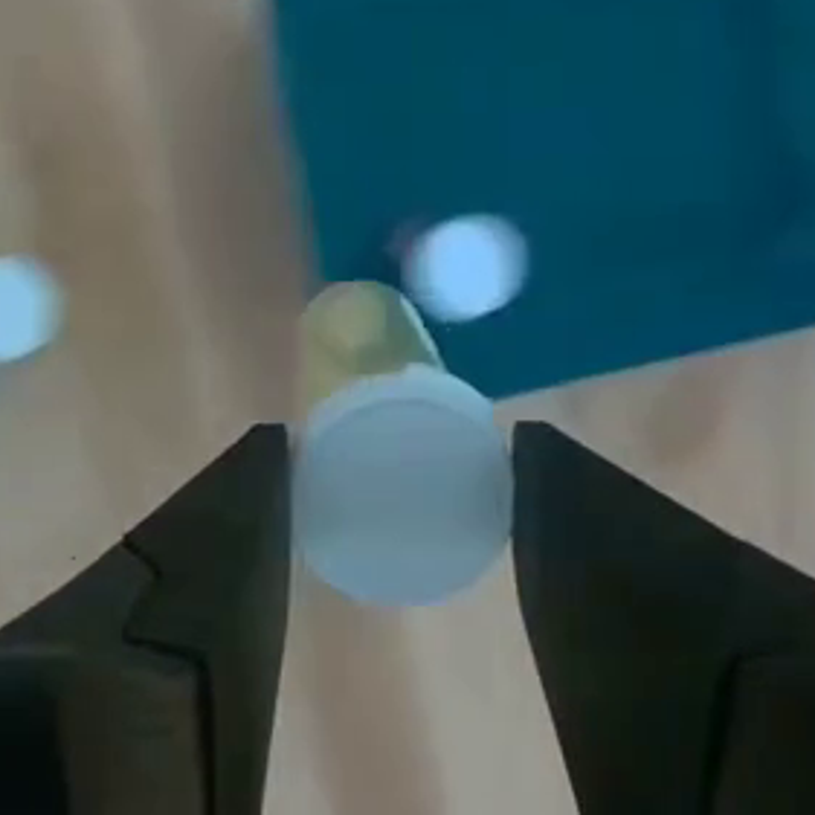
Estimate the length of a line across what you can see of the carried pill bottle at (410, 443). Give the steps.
Real size ≈ 2.3 cm
Opposite edges: (297, 443), (506, 443)
Size in the image = 506 − 297 = 209 px
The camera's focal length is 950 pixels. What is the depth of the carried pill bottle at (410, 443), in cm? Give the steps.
Depth = focal length × real size ÷ size in the image = 950 × 2.3 ÷ 209 = 10.5 cm
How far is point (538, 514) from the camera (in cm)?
9.2
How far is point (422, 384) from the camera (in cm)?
10.3
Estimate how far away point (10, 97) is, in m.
0.289
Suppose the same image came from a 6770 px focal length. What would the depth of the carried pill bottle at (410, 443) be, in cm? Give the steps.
Depth = focal length × real size ÷ size in the image = 6770 × 2.3 ÷ 209 = 74.5 cm
